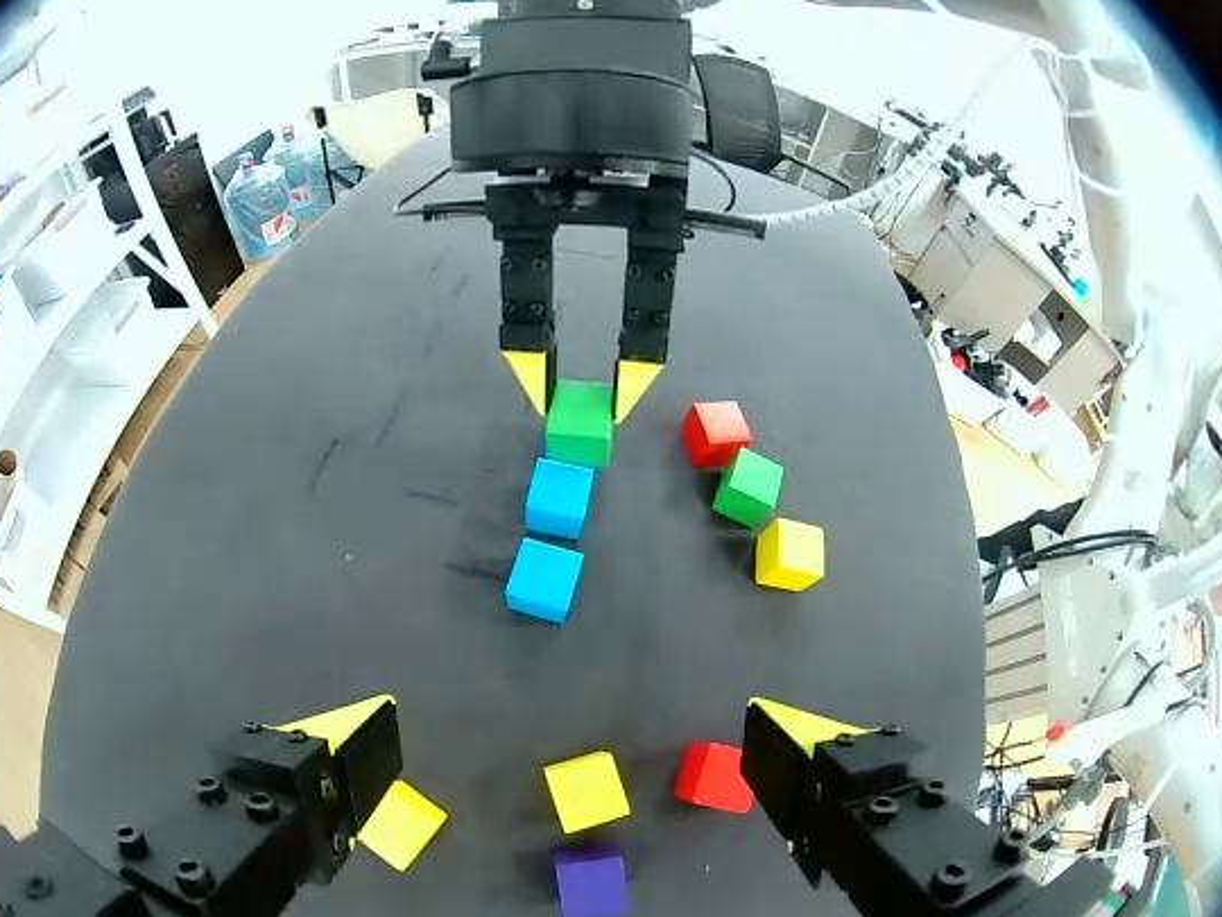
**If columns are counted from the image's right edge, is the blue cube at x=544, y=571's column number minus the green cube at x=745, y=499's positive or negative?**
positive

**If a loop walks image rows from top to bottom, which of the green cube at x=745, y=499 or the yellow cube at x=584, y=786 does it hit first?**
the green cube

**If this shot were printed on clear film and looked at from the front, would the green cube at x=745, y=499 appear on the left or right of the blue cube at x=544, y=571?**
right

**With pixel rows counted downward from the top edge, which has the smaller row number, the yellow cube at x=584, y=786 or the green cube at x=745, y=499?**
the green cube

